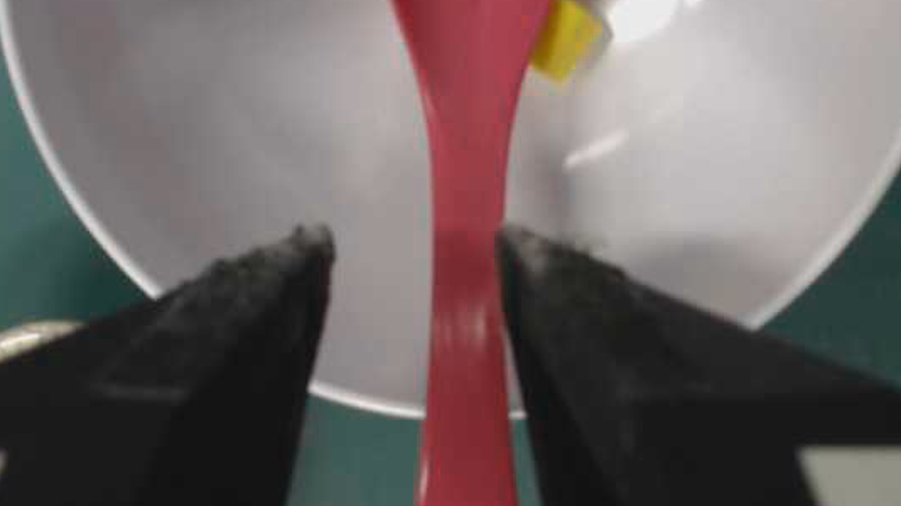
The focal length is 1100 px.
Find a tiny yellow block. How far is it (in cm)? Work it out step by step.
Pixel: (571, 36)
Edges: (549, 78), (585, 7)
Size in the image = √((585 - 549)² + (78 - 7)²) = 80 px
Actual size ≈ 1.5 cm
Distance from the camera = focal length · actual size / size in the image = 1100 · 1.5 / 80 = 20.6 cm
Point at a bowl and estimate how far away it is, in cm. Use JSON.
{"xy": [206, 53], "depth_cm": 21.3}
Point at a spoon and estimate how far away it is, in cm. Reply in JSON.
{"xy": [469, 2], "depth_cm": 21.3}
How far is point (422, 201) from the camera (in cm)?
22.2
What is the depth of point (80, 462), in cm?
7.9
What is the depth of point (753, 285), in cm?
18.1
